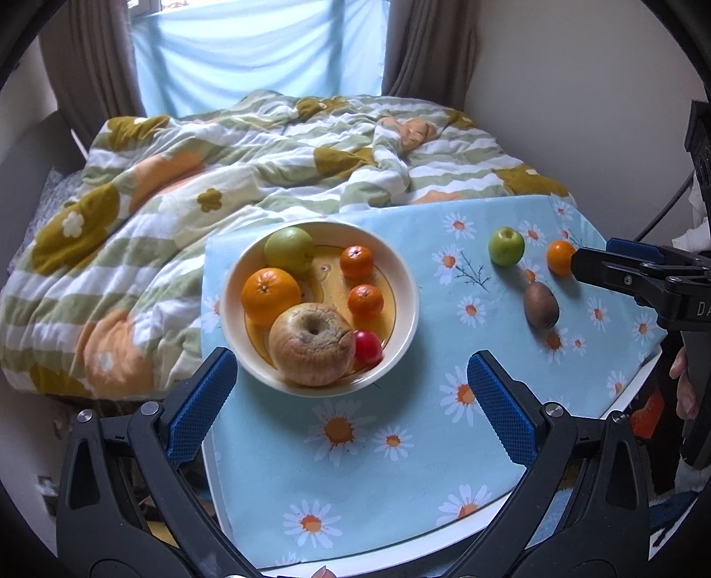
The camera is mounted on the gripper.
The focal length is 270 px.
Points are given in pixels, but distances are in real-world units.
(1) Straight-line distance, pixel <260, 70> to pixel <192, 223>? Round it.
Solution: 103 cm.
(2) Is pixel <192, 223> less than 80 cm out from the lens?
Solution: Yes.
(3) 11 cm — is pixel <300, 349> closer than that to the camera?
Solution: No.
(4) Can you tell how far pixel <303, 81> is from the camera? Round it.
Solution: 118 cm.
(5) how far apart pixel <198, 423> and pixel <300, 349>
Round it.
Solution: 13 cm.
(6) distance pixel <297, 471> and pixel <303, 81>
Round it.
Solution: 156 cm.
